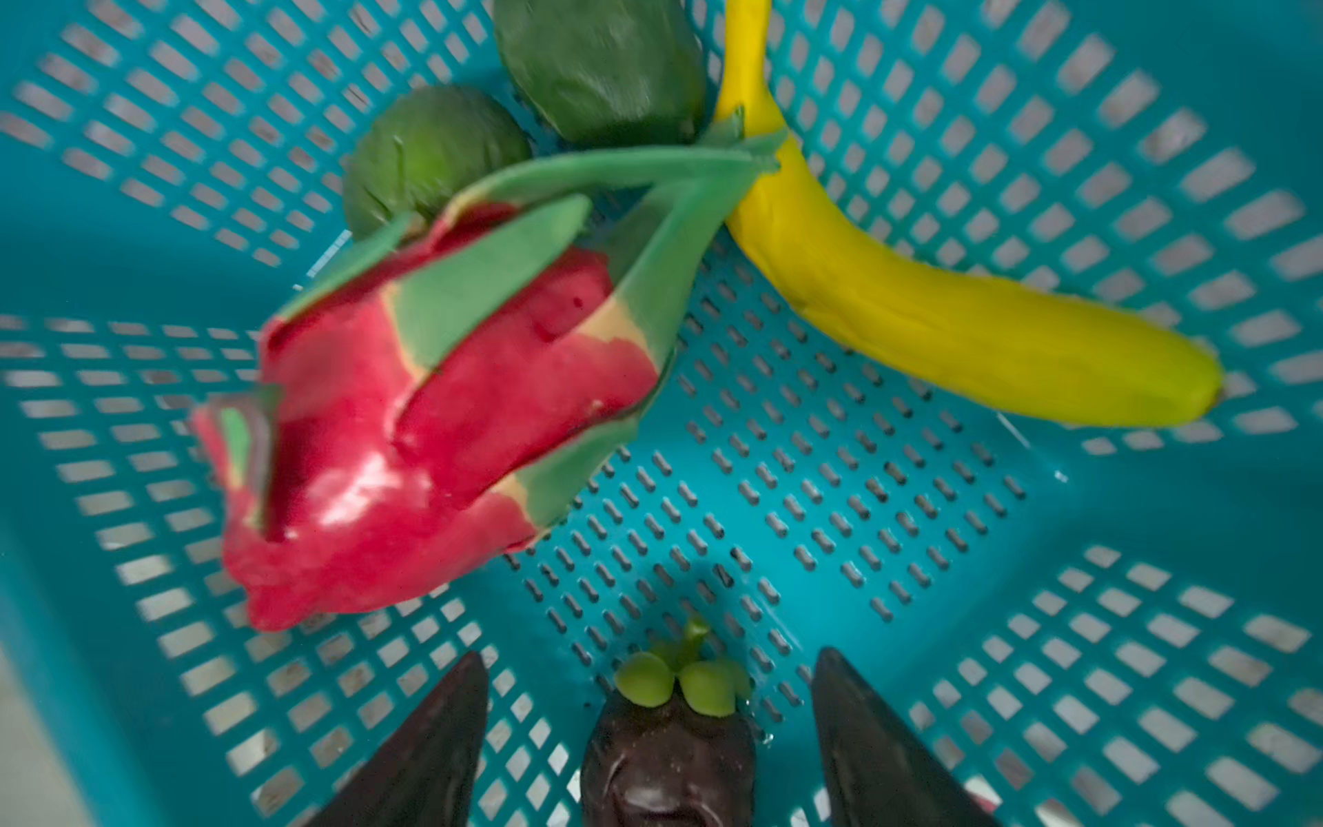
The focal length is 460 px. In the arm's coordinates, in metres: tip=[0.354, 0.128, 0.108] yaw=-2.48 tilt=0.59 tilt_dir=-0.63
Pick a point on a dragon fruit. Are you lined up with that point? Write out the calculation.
Dragon fruit: pixel (466, 360)
Where the gripper would land: (687, 572)
Gap right in the picture: about -0.042 m
Gap up in the picture: about 0.063 m
Picture right, in the arm's axes = (cos(yaw), sin(yaw)) = (cos(-2.48), sin(-2.48)) = (-0.789, -0.614)
Picture up, in the arm's axes = (-sin(yaw), cos(yaw)) = (0.614, -0.789)
Move = gap right * picture right + gap up * picture up = -0.042 * (-0.789, -0.614) + 0.063 * (0.614, -0.789) = (0.072, -0.024) m
Target = tip + move = (0.354, 0.128) + (0.072, -0.024) = (0.426, 0.104) m
Length of the move = sqrt(0.072^2 + (-0.024)^2) = 0.076 m
Lined up (within 0.02 m)? 0.076 >= 0.02, so no
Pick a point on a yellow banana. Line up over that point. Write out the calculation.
Yellow banana: pixel (1054, 357)
Where the gripper would land: (687, 572)
Gap right in the picture: about 0.099 m
Gap up in the picture: about 0.065 m
Picture right, in the arm's axes = (cos(yaw), sin(yaw)) = (cos(-2.48), sin(-2.48)) = (-0.789, -0.614)
Picture up, in the arm's axes = (-sin(yaw), cos(yaw)) = (0.614, -0.789)
Move = gap right * picture right + gap up * picture up = 0.099 * (-0.789, -0.614) + 0.065 * (0.614, -0.789) = (-0.038, -0.112) m
Target = tip + move = (0.354, 0.128) + (-0.038, -0.112) = (0.316, 0.016) m
Length of the move = sqrt((-0.038)^2 + (-0.112)^2) = 0.118 m
Lined up to begin with (within 0.02 m)? 0.118 >= 0.02, so no
